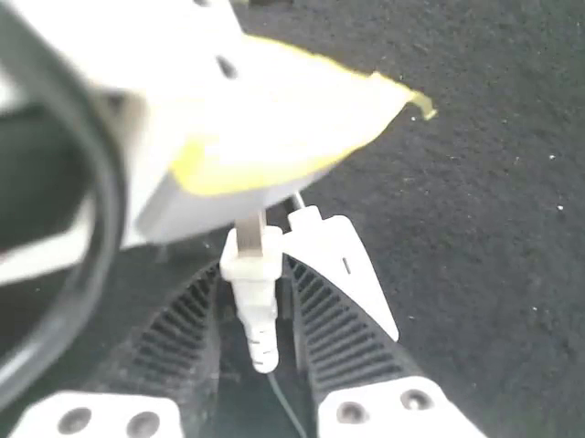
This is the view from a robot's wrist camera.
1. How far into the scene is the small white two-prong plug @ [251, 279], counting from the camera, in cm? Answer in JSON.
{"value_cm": 11.3}
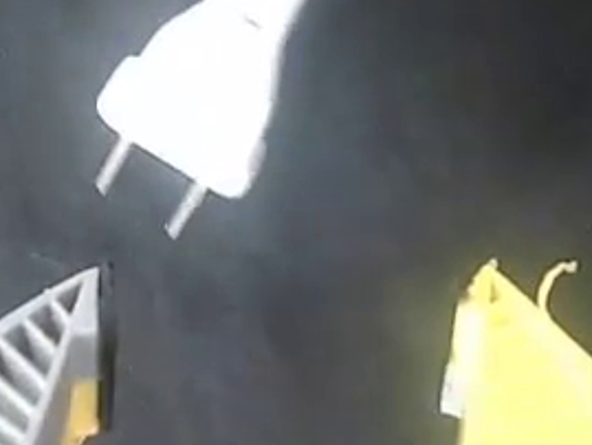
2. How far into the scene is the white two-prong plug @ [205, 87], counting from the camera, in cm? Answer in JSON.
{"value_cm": 12.6}
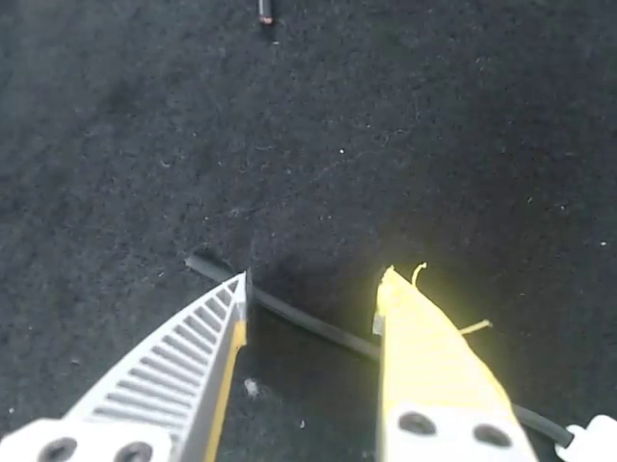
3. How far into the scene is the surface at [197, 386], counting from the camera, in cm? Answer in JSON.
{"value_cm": 8.2}
